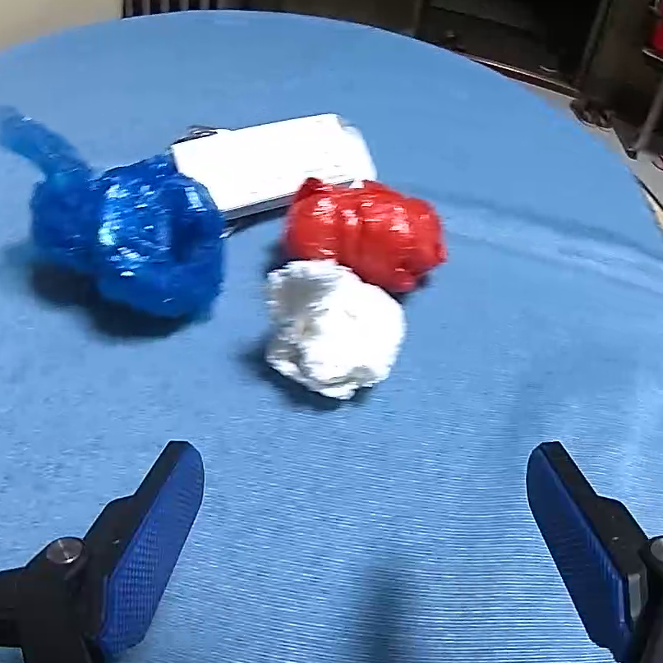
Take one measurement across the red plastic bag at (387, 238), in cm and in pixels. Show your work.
Actual size ≈ 7.8 cm
Endpoints: (291, 205), (445, 258)
Size in the image = sqrt((445 - 291)^2 + (258 - 205)^2) = 163 px
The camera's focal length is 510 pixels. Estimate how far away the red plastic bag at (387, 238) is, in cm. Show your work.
Distance = focal length * actual size / size in the image = 510 * 7.8 / 163 = 24.4 cm
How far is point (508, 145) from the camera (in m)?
0.397
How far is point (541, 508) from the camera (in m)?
0.102
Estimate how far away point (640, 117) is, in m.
2.175
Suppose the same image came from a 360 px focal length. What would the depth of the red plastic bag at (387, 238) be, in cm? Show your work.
Distance = focal length * actual size / size in the image = 360 * 7.8 / 163 = 17.2 cm
